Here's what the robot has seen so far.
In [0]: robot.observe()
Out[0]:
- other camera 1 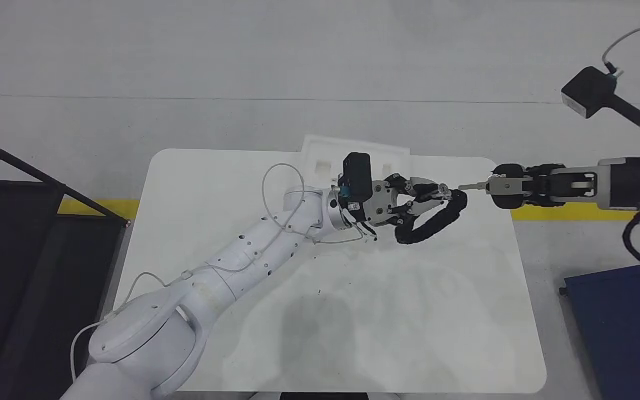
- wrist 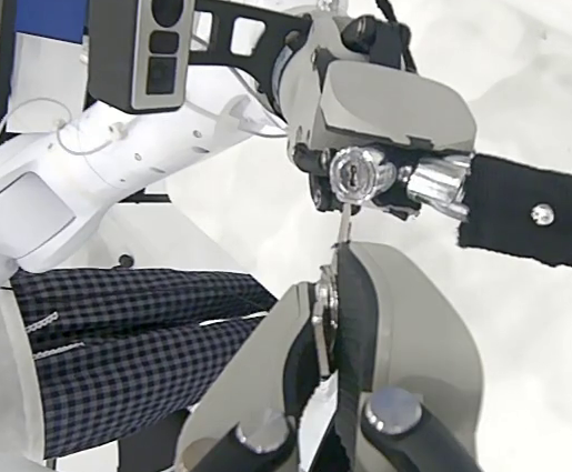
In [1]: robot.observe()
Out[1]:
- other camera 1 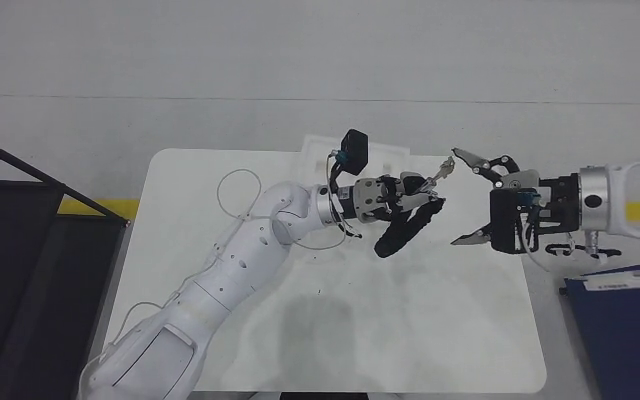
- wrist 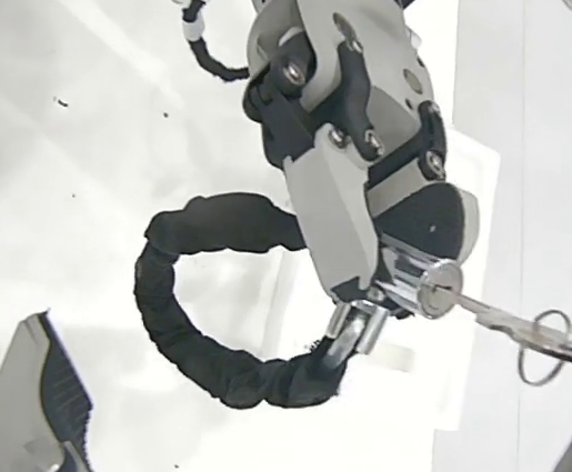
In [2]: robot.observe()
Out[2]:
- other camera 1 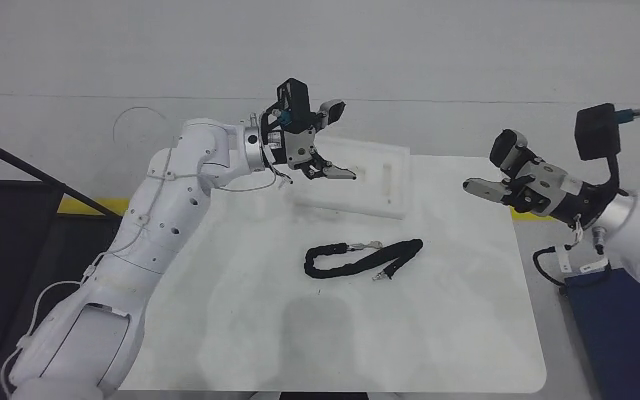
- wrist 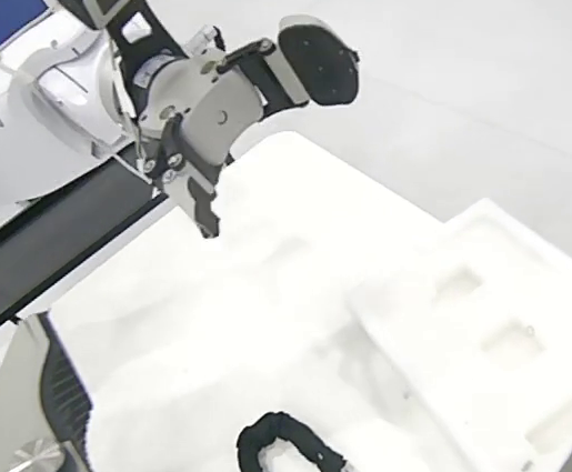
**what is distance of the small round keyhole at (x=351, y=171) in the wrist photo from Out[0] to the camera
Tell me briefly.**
Roughly 182 mm.

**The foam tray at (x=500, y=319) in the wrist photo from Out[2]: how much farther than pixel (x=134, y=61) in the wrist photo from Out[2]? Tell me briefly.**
Something like 105 mm.

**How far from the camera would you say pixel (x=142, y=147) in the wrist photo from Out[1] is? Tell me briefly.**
Roughly 479 mm from the viewpoint.

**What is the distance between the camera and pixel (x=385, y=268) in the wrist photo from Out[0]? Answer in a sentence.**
Pixel (x=385, y=268) in the wrist photo from Out[0] sits about 113 mm away.

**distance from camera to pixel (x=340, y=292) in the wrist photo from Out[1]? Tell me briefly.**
Depth: 163 mm.

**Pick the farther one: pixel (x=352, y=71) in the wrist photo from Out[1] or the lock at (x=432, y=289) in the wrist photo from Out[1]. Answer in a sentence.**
That's pixel (x=352, y=71) in the wrist photo from Out[1].

